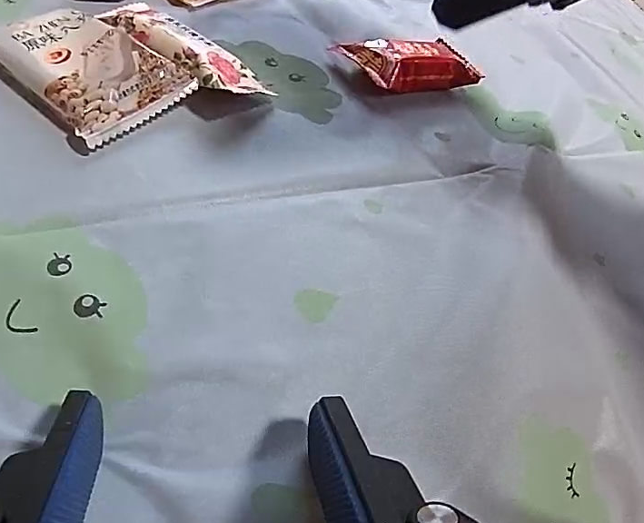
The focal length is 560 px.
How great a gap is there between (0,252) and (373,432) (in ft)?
0.36

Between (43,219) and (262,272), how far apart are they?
2.55 inches

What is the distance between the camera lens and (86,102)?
0.553 feet

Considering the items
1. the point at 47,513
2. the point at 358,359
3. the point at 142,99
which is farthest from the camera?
the point at 142,99

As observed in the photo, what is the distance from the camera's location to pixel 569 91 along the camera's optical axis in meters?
0.33

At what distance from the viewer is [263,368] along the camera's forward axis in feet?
0.45

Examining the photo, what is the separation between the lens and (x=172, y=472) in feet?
0.38

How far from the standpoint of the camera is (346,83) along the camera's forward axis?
0.792ft

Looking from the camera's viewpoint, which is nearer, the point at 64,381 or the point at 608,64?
the point at 64,381

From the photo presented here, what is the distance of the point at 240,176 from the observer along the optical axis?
7.12 inches

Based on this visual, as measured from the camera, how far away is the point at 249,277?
15.5cm

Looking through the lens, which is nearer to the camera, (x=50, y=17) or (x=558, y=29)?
(x=50, y=17)

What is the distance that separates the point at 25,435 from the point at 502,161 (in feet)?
0.70

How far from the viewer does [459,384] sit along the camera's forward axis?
0.16 m

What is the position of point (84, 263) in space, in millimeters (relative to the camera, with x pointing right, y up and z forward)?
(-63, -1, 139)

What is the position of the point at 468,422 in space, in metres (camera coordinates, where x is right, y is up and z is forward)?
(0.042, -0.044, 0.149)

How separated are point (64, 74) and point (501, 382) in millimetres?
177

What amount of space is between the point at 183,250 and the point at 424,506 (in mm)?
100

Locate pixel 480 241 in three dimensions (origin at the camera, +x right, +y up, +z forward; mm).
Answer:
(58, 7, 198)

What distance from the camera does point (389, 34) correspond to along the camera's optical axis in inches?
11.55

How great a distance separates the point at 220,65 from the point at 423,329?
0.12 metres

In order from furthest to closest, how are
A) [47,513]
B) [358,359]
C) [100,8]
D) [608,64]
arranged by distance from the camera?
1. [608,64]
2. [100,8]
3. [358,359]
4. [47,513]

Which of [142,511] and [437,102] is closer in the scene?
[142,511]
